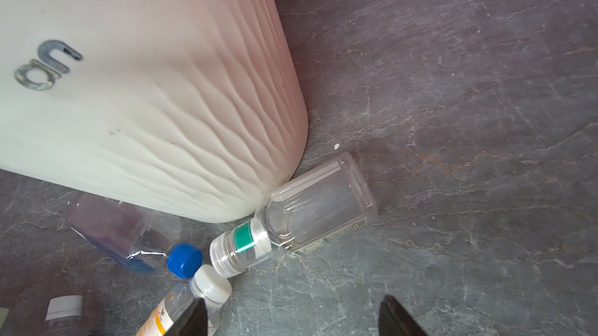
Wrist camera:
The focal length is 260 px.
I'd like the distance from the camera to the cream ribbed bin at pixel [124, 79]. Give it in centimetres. 11.6 centimeters
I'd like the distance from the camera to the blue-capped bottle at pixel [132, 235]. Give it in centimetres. 27.2 centimeters
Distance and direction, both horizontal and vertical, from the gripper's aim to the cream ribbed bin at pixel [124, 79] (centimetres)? Left: 7.2 centimeters / up: 6.7 centimeters
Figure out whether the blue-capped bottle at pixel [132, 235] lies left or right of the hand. Left
